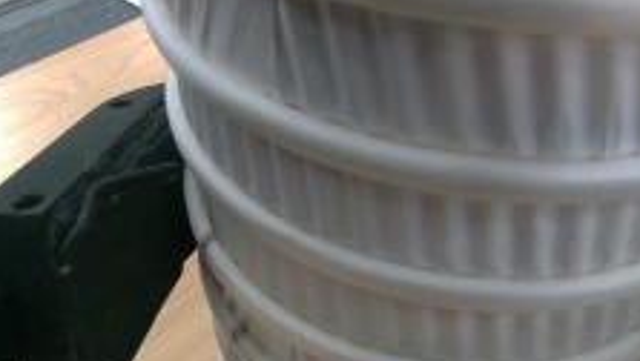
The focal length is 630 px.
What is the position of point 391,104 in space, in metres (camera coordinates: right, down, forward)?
(0.006, -0.006, 0.048)

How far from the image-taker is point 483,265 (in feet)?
0.181

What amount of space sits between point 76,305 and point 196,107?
0.087 ft

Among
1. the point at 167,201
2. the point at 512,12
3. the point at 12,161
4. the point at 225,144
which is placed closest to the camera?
the point at 512,12

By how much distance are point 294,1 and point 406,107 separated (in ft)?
0.038

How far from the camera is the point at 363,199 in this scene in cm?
5.5

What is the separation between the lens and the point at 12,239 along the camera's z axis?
7.0 cm

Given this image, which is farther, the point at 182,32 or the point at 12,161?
the point at 12,161

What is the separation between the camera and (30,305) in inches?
2.92

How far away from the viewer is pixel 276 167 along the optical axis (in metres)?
0.058

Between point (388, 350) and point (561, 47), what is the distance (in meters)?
0.038

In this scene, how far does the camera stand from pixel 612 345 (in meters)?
0.065

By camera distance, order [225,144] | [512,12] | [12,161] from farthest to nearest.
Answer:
[12,161]
[225,144]
[512,12]

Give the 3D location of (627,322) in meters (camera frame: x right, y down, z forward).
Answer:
(0.032, 0.015, 0.063)

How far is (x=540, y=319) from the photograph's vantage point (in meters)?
0.059

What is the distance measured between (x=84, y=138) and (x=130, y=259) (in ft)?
0.054

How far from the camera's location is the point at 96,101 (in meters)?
0.399

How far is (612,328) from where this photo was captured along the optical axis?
63mm

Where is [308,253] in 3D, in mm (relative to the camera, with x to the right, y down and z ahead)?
(-1, 7, 61)

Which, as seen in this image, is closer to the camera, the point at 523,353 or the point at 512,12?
the point at 512,12

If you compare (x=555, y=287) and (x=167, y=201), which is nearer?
(x=555, y=287)

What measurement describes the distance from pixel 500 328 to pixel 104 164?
0.161 ft
